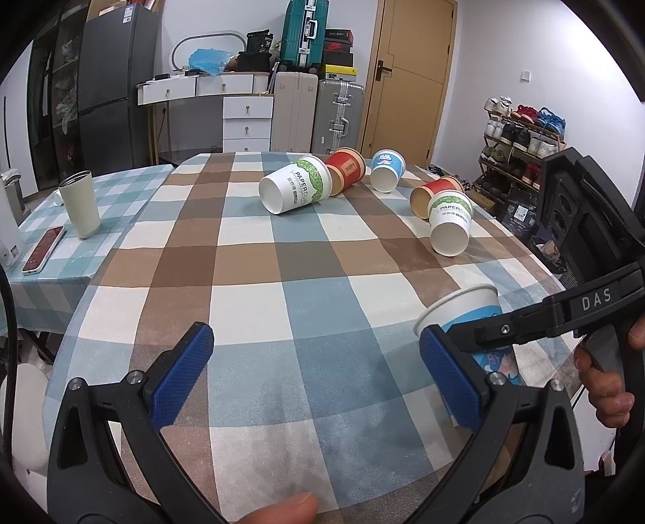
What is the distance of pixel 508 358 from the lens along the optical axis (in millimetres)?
111

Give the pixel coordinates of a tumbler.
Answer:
(80, 204)

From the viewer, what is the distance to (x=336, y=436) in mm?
123

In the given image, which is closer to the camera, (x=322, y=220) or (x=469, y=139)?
(x=322, y=220)

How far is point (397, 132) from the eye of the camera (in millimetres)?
2287

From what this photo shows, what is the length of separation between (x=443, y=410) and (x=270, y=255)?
0.22 m

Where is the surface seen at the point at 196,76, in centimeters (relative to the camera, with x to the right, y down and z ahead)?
(-79.1, -116.6, 118.1)

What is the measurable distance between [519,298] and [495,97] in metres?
2.43

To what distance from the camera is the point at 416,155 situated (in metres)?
2.50

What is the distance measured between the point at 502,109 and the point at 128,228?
2.22 meters

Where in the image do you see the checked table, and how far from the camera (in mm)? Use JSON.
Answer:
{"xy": [250, 282], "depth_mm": 225}

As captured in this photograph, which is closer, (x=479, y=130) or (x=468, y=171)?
(x=479, y=130)

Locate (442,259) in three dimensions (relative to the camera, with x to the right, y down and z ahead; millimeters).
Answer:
(164, 8, 296)

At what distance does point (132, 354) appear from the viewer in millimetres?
140

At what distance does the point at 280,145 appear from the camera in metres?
1.68

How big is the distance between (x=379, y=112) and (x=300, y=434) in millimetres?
2576

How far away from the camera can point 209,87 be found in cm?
126.9

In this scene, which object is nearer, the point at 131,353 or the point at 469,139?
the point at 131,353

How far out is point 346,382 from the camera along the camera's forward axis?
0.513 ft
